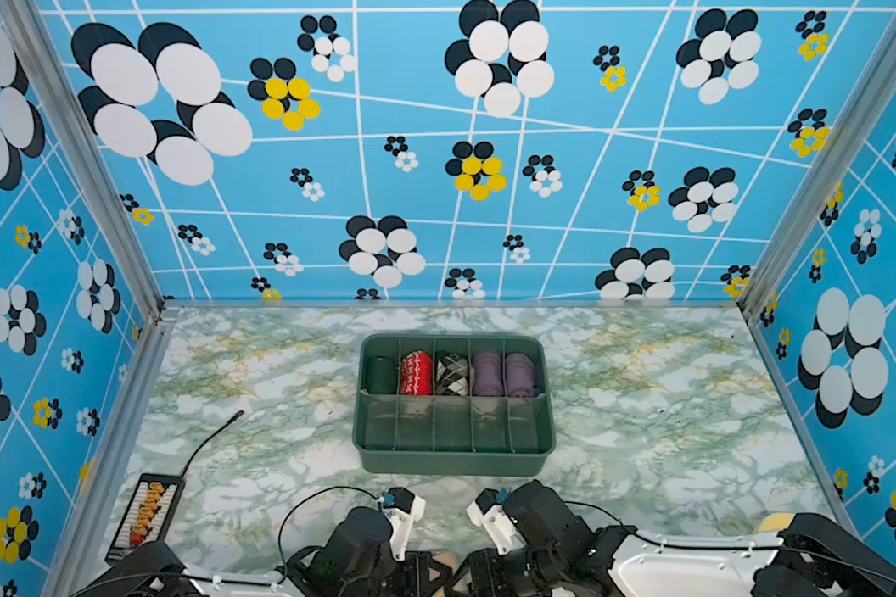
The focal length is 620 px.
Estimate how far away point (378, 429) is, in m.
1.042
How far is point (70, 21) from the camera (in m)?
0.858
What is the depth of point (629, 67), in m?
0.915
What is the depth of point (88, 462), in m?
1.051
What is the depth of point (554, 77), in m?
0.928
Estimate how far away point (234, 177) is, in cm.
105.2
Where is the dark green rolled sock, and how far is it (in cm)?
(382, 372), 105.0 cm
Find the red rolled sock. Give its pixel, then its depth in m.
(417, 367), 1.048 m
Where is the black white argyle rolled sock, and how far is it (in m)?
(451, 369), 1.044 m
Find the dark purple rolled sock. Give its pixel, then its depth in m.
(519, 367), 1.046 m
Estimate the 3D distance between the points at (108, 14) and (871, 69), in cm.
107.6
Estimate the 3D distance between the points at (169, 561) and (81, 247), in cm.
72.3
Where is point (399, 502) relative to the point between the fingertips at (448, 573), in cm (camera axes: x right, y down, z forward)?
-6.7, -10.8, -4.4
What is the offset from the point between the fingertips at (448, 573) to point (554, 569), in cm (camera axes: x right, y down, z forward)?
10.8, -6.3, -17.1
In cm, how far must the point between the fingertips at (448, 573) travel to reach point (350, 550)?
23.0
